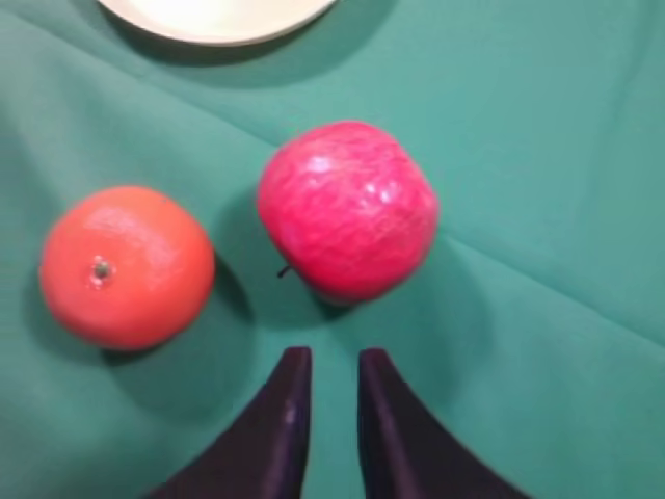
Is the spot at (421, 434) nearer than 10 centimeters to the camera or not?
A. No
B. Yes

B.

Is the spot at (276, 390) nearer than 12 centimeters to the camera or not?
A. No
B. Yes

B.

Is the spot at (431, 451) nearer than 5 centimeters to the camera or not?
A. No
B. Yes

A.

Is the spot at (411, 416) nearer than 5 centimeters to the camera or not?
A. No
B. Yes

A.

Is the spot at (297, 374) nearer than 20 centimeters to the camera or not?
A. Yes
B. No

A.

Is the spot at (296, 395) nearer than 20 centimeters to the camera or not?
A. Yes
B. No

A.

